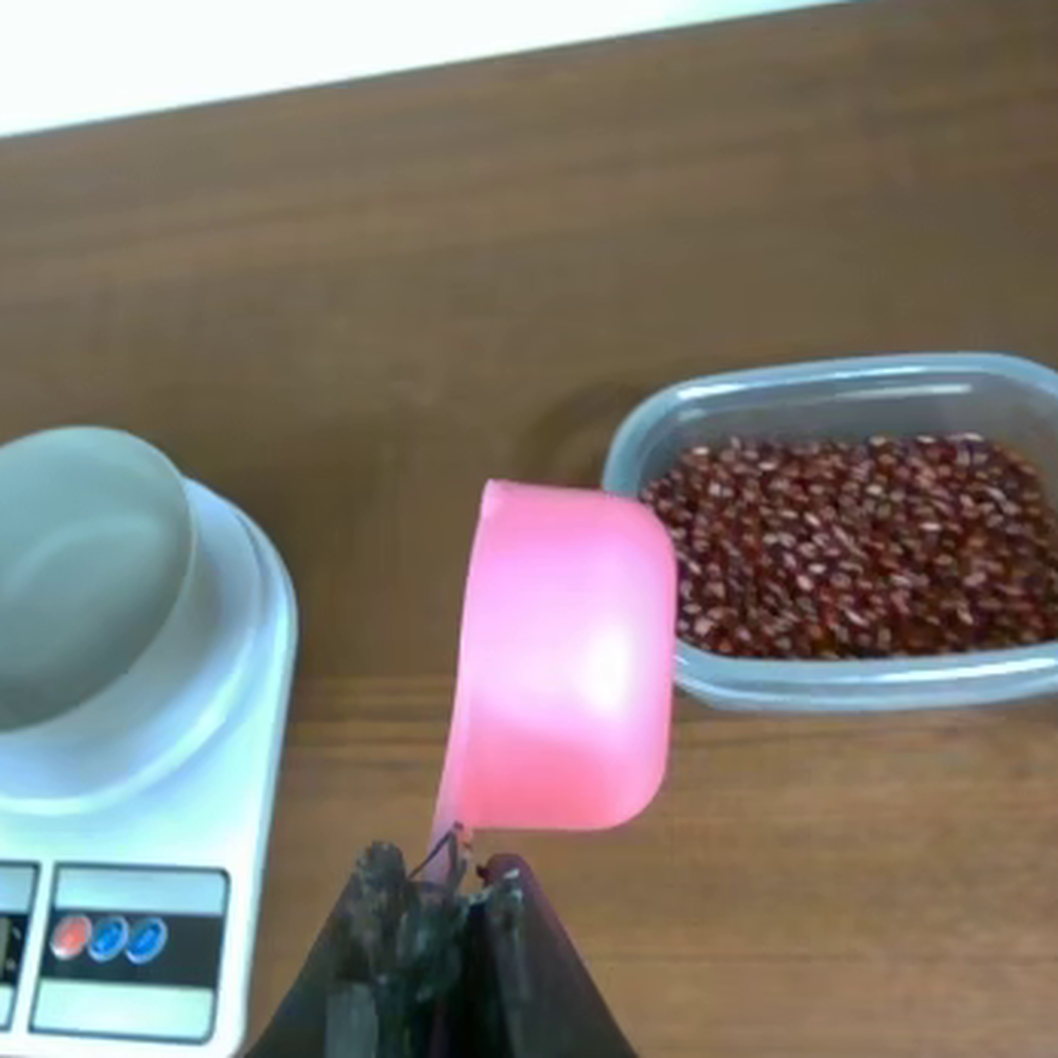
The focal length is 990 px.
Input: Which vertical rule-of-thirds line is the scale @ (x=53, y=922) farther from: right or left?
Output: right
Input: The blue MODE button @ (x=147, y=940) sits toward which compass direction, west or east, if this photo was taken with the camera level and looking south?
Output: east
